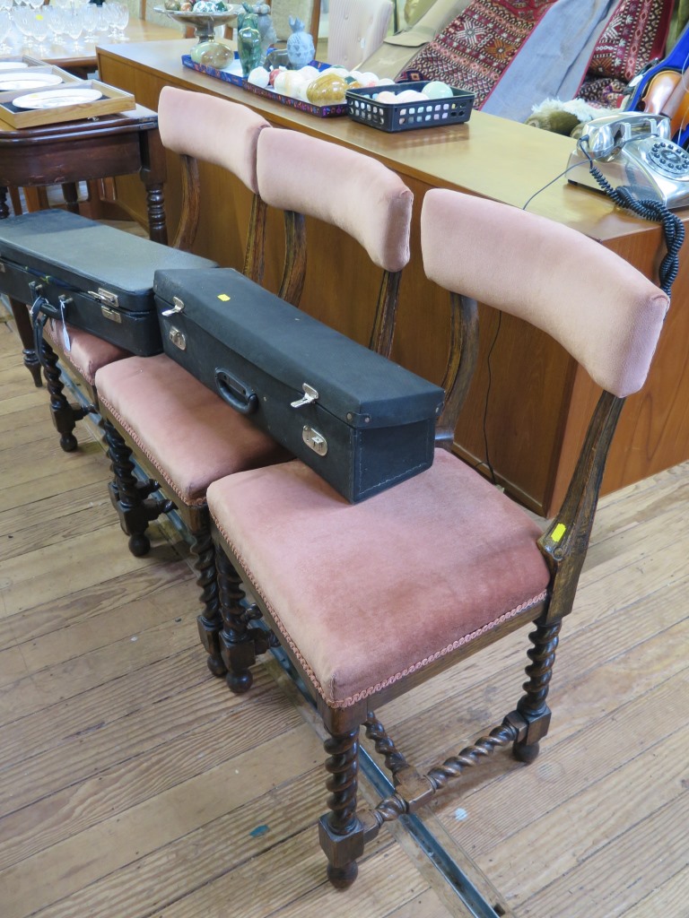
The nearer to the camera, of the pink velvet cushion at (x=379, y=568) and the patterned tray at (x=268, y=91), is the pink velvet cushion.
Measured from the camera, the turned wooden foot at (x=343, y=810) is 5.6 ft away.
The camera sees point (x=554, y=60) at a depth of 11.1 ft.
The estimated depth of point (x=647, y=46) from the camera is 10.5 ft.
